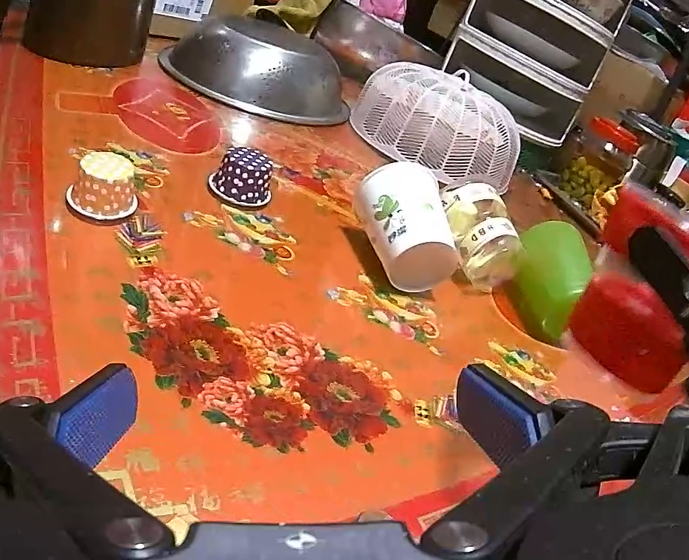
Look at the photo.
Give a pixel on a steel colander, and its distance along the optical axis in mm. x=254, y=77, 594 mm
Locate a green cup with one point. x=551, y=280
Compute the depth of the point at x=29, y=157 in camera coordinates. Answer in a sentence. The camera is separated from the point at x=29, y=157 by 355 mm.
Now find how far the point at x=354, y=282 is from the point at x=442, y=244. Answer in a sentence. The point at x=442, y=244 and the point at x=354, y=282 are 70 mm apart.
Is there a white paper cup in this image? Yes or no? Yes.
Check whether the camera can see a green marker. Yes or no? No.
